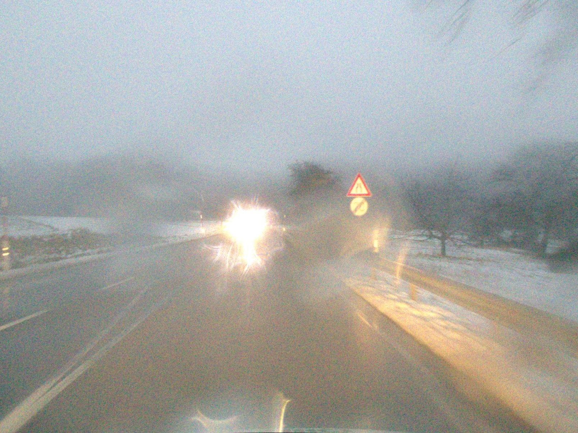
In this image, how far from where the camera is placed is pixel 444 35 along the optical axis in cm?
580

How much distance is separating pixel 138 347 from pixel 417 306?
183 inches

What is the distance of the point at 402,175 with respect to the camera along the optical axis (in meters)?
18.5

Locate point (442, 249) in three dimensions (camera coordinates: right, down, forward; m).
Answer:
(11.89, 2.43, 45.41)

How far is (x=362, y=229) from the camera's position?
1491 cm

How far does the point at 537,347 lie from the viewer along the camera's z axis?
6969 mm

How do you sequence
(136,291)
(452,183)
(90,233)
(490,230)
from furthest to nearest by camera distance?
1. (452,183)
2. (490,230)
3. (90,233)
4. (136,291)

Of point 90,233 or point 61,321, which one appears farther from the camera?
point 90,233

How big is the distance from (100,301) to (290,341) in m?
4.70

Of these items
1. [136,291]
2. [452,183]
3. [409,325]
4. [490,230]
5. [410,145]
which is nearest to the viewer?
[409,325]

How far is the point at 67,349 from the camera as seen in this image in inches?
261

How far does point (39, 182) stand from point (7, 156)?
118 centimetres

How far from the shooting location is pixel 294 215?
18.9m

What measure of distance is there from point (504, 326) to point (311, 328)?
2.48 metres

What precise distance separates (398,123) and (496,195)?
88.3ft

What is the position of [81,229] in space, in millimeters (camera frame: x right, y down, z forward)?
(-12948, 760, 36160)

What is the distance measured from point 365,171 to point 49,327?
12460mm

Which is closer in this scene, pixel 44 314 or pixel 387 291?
pixel 44 314

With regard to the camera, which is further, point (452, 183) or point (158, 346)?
point (452, 183)

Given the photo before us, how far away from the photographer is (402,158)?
18.5 meters

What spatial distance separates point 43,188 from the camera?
18.1m

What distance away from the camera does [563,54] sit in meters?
6.00

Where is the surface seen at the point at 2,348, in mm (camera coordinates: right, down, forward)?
(-3365, 1474, 6791)
